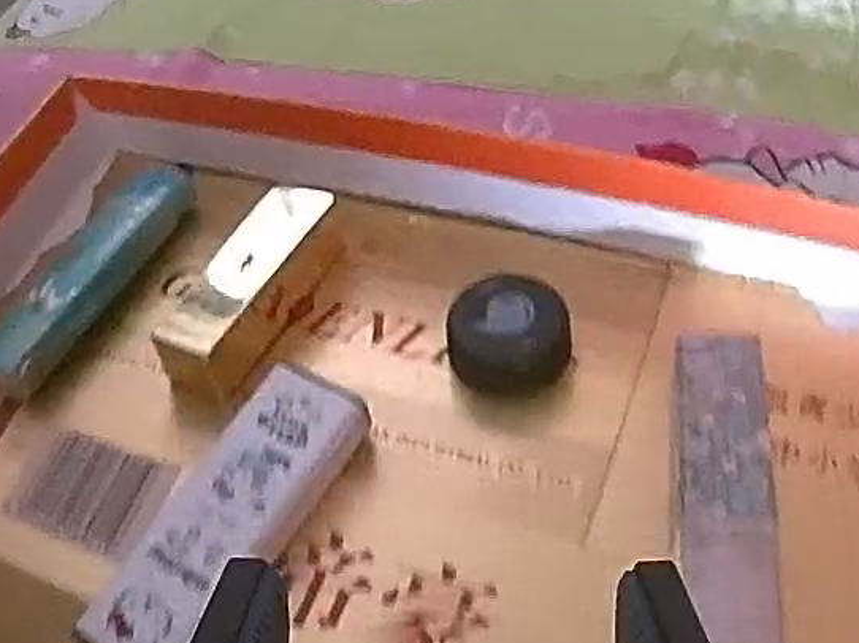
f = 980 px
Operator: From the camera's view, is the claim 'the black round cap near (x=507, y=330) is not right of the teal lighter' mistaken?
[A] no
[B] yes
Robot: B
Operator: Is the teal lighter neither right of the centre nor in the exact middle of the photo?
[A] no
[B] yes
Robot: B
